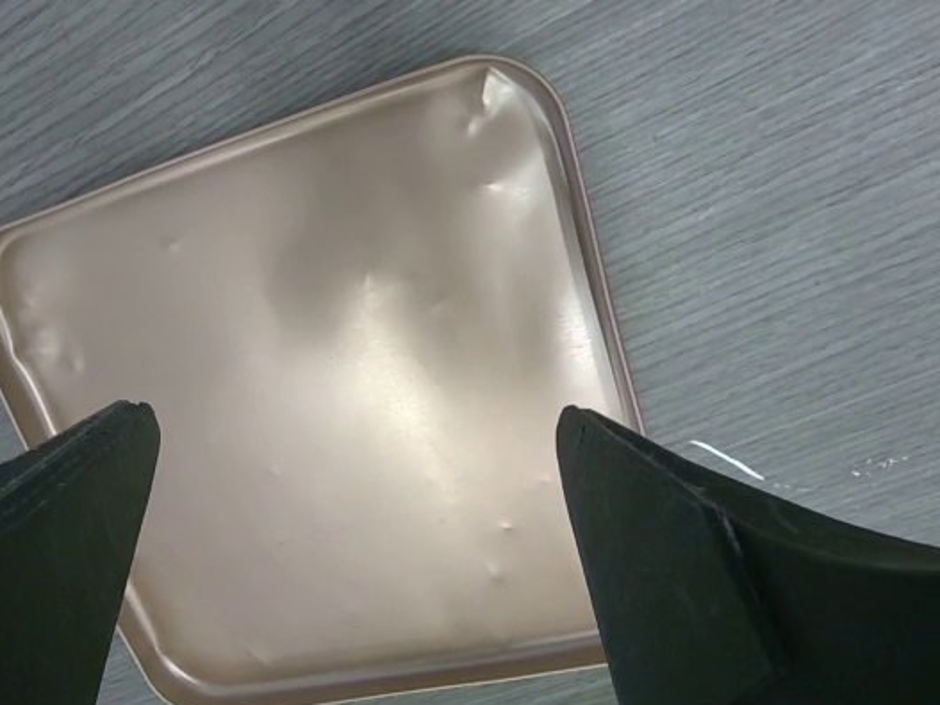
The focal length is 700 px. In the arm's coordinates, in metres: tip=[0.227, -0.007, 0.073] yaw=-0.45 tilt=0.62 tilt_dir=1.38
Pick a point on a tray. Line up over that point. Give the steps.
Tray: pixel (352, 300)
Where the gripper would land: (393, 338)
Offset right in the image: about -0.012 m
Offset up in the image: about 0.011 m
Image right, in the arm's axes = (cos(yaw), sin(yaw)) = (cos(-0.45), sin(-0.45)) = (0.900, -0.435)
Image up, in the arm's axes = (-sin(yaw), cos(yaw)) = (0.435, 0.900)
Move = offset right * image right + offset up * image up = -0.012 * (0.900, -0.435) + 0.011 * (0.435, 0.900) = (-0.006, 0.015) m
New position = tip + move = (0.227, -0.007) + (-0.006, 0.015) = (0.221, 0.008) m
Length of the move = sqrt((-0.006)^2 + 0.015^2) = 0.016 m
Lined up already (within 0.02 m)? 0.016 < 0.02, so yes
